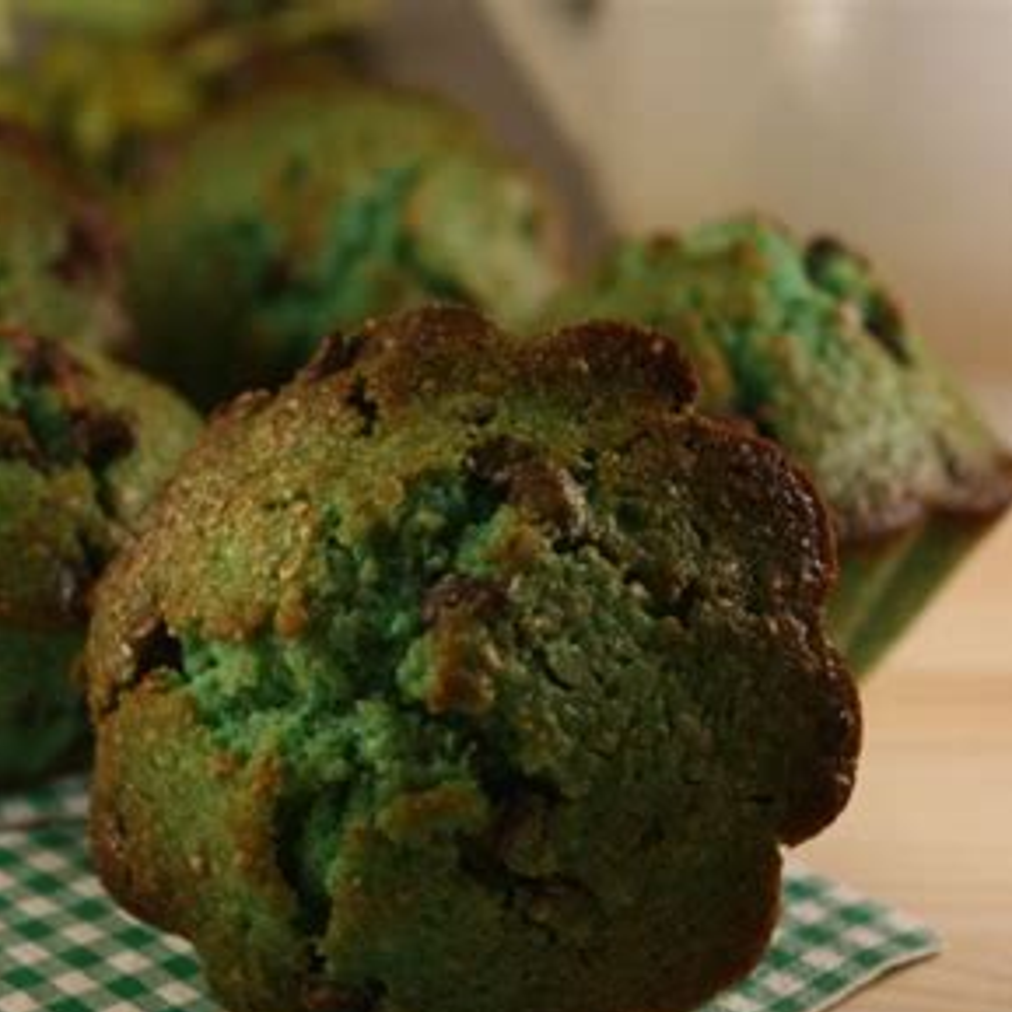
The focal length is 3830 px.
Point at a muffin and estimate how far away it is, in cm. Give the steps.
Location: (470, 702)
Endpoints: (204, 961), (737, 428)
Size in pixels = √((737 − 204)² + (961 − 428)²) = 754 px
True size ≈ 7.9 cm
Depth = focal length × true size ÷ size in pixels = 3830 × 7.9 ÷ 754 = 40.1 cm
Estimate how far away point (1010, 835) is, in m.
0.480
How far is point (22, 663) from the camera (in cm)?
46.8
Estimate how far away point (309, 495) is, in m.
0.409
